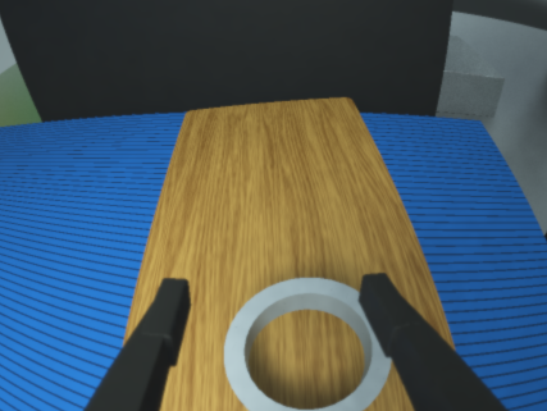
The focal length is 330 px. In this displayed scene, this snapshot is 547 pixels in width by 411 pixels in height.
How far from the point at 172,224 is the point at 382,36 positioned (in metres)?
0.473

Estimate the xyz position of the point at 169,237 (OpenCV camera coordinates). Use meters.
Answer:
(-0.091, 0.029, 0.279)

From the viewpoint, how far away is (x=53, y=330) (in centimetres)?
21.2

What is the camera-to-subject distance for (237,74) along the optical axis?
59.3 cm

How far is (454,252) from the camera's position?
0.247 meters

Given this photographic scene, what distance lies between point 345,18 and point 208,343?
525mm

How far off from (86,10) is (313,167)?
0.567 meters

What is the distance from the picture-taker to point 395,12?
46.7cm

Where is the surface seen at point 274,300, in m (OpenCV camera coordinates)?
(0.001, 0.061, 0.206)

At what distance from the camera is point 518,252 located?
23.8 cm

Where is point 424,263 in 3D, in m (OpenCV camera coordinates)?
(0.121, 0.047, 0.244)

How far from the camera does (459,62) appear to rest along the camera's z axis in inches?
60.00

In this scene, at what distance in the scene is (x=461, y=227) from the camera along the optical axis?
0.265 metres

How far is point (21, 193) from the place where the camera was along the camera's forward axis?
0.336m

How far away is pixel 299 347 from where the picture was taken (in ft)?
0.675
